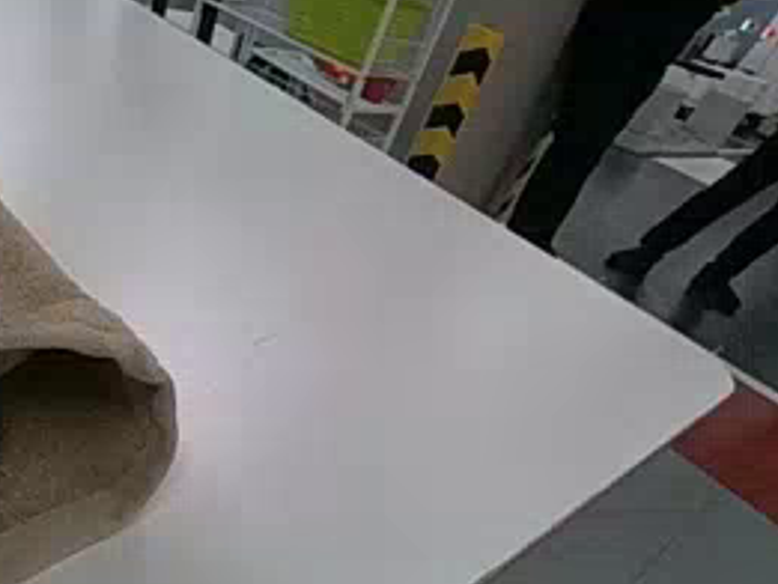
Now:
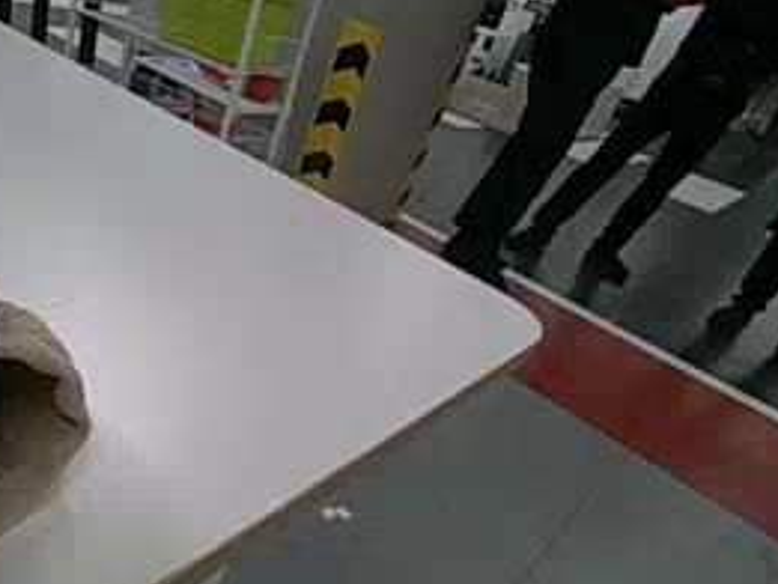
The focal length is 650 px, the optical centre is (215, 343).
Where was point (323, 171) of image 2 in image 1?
[427, 174]
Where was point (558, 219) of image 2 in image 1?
[674, 241]
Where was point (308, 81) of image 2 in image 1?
[426, 85]
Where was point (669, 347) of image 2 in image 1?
out of view
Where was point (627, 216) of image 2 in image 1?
[747, 243]
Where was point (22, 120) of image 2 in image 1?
[238, 138]
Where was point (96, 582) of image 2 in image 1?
[439, 573]
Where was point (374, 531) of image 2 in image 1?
hidden
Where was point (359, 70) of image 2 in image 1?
[477, 75]
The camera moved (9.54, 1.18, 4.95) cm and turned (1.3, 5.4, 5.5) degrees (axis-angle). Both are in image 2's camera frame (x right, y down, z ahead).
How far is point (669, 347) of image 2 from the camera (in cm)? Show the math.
In image 1: out of view, so can't triangulate
Estimated depth ≈ 261.7 cm
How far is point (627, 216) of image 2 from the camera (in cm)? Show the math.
In image 1: (747, 243)
Lens distortion: small
With the camera's turn undone = (747, 243) rotated by (-1.3, -5.4, -5.5) degrees = (640, 220)
Shift in x = 640 − 627 = 13 px
Pixels from centre = 640 − 215 = 425 px
Depth = (focal length × move right − pixels from centre × move ahead) ÷ shift = (650 × 9.54 − 425 × 4.95) ÷ 13 = (6201 − 2103.75) ÷ 13 = 4097.25 ÷ 13 = 315.2 cm
